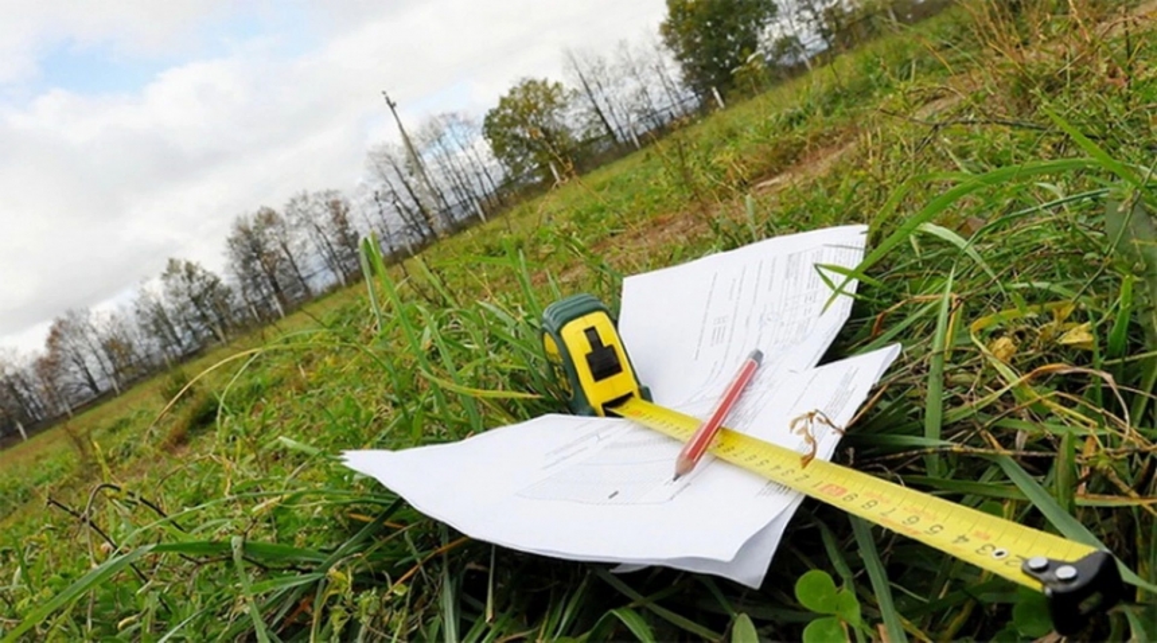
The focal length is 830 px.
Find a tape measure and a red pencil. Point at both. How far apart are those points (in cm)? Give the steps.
Tape measure: pixel (833, 484), depth ≈ 30.1 cm
Red pencil: pixel (716, 416), depth ≈ 38.0 cm
Offset in the image plane ≈ 3.3 cm
Depth offset = 38.0 − 30.1 = 7.9 cm
Straight-line distance = √(offset in the image plane² + depth offset²) = √(3.3² + 7.9²) = 8.6 cm
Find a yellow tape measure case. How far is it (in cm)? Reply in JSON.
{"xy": [589, 355], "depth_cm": 47.6}
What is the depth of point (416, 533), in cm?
41.0
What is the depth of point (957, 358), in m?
0.371
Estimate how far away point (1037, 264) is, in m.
0.406
